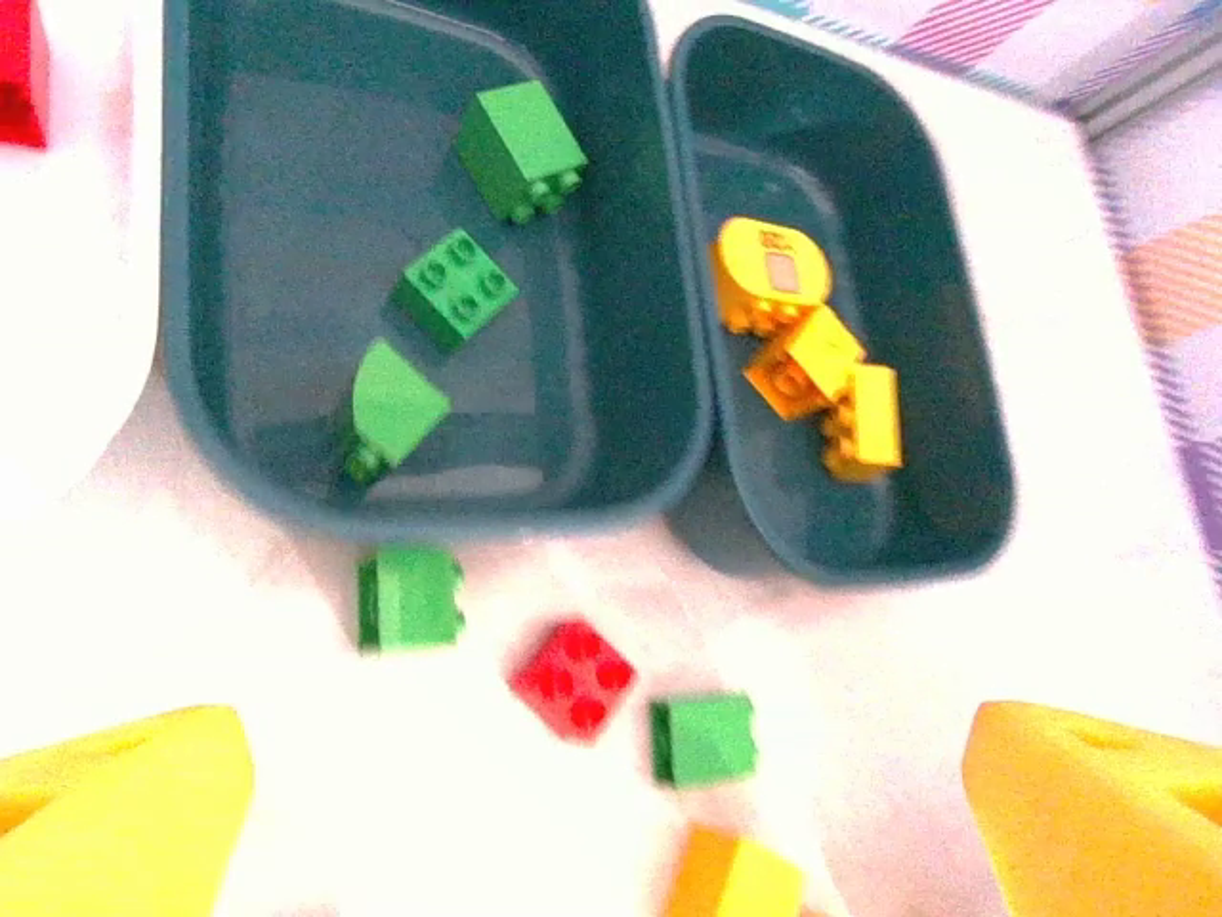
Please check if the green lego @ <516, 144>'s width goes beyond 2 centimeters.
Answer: yes
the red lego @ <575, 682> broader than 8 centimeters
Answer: no
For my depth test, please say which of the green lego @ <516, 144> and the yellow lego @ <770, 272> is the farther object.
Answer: yellow lego
